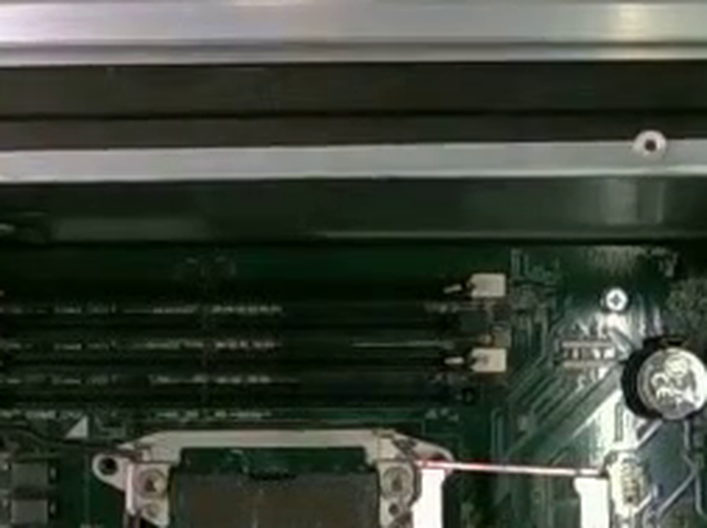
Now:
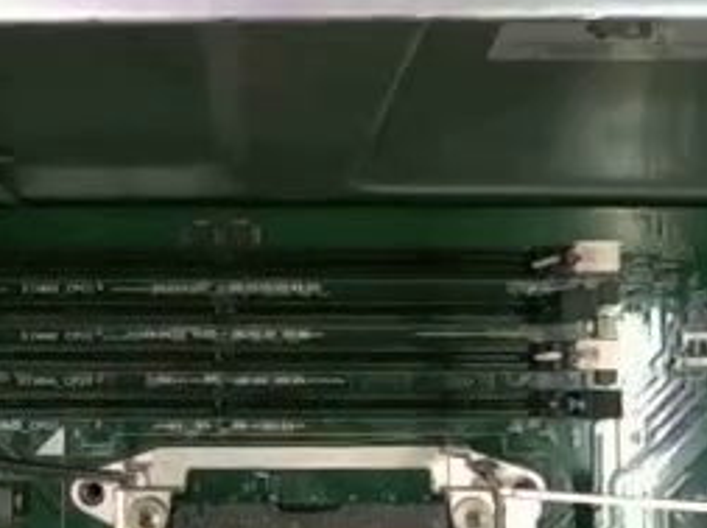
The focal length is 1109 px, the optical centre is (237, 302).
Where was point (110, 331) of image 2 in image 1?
[121, 343]
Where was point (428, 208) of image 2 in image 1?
[364, 247]
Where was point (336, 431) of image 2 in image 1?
[294, 418]
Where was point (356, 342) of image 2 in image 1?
[308, 350]
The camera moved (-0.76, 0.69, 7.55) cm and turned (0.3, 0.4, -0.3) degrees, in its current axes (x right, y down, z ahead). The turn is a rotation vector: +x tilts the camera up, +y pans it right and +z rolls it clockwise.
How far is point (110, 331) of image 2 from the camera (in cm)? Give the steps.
In image 1: (121, 343)
Lens distortion: small
Without the rotation = (121, 343) rotated by (-0.3, -0.4, 0.3) degrees = (113, 348)
Parallax in y = 348 − 331 = 17 px
Pixels from centre = 348 − 302 = 46 px
Depth = (focal length × move down − pixels from centre × move ahead) / parallax = (1109 × 0.69 − 46 × 7.55) / 17 = (765.21 − 347.3) / 17 = 417.91 / 17 = 24.6 cm
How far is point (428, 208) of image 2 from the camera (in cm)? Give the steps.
In image 1: (364, 247)
Lens distortion: small
Without the rotation = (364, 247) rotated by (-0.3, -0.4, 0.3) degrees = (356, 254)
Parallax in x = 356 − 428 = -72 px
Pixels from centre = 356 − 237 = 119 px
Depth = (focal length × move right − pixels from centre × move ahead) / parallax = (1109 × (-0.76) − 119 × 7.55) / (-72) = (-842.84 − 898.45) / (-72) = -1741.29 / (-72) = 24.2 cm
